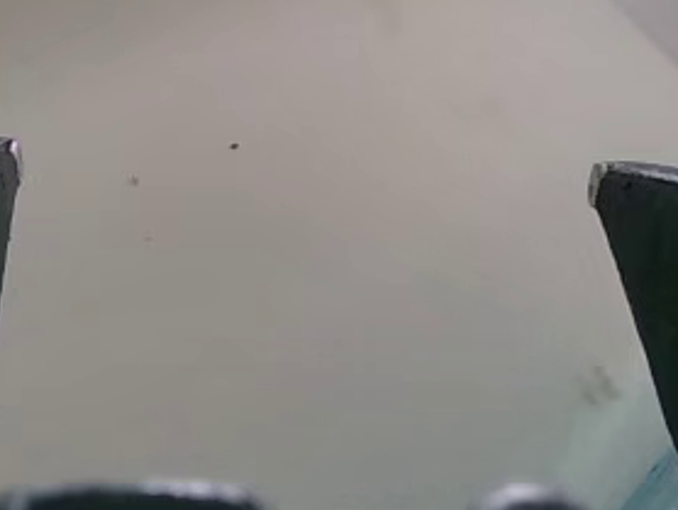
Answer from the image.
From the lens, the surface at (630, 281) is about 10.2 cm away.
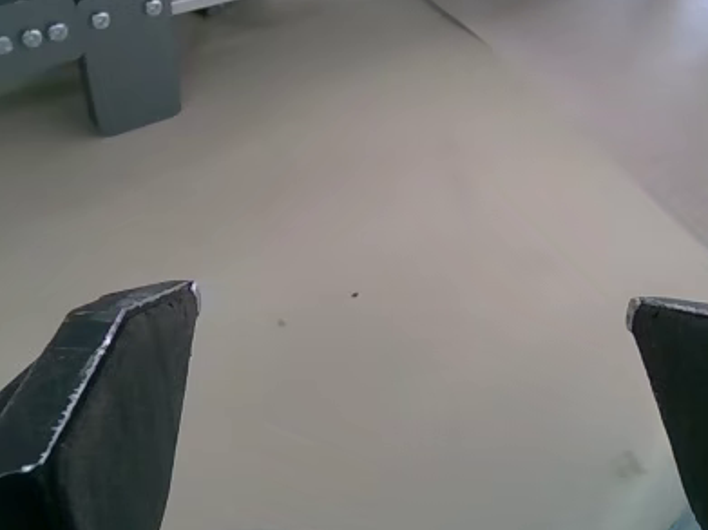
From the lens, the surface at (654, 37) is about 44.7 cm away.
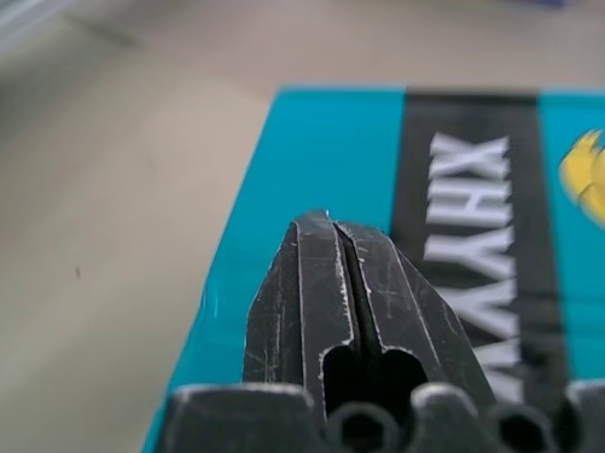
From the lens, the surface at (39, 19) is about 32.6 cm away.
